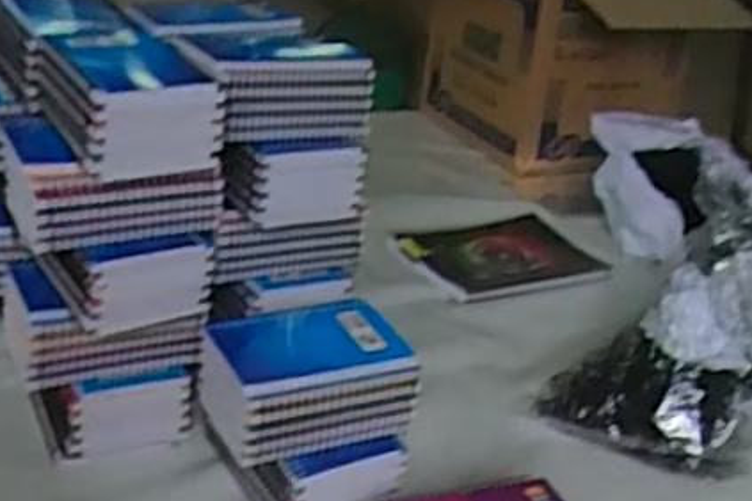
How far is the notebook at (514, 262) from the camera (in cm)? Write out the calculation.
Edge pixels: (392, 235), (610, 269)
True size: about 25.3 cm
Size in the image = sqrt((610 - 392)^2 + (269 - 235)^2) = 221 px
Focal length: about 1000 px
Depth = focal length * true size / size in the image = 1000 * 25.3 / 221 = 114.5 cm
